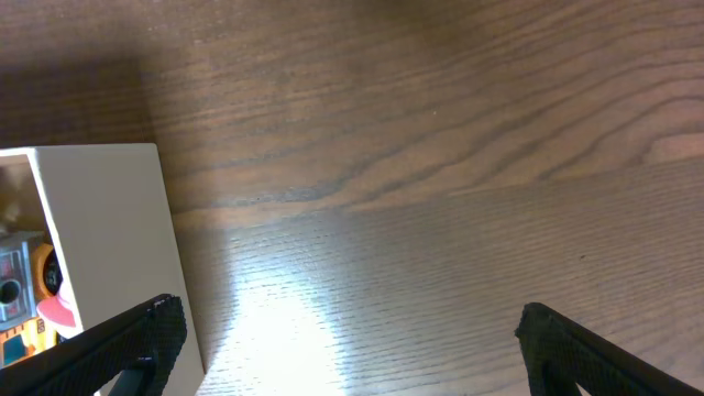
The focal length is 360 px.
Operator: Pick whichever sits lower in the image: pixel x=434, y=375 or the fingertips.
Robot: pixel x=434, y=375
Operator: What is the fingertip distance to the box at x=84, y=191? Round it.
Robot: 6 inches
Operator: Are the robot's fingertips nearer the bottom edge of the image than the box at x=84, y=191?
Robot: yes
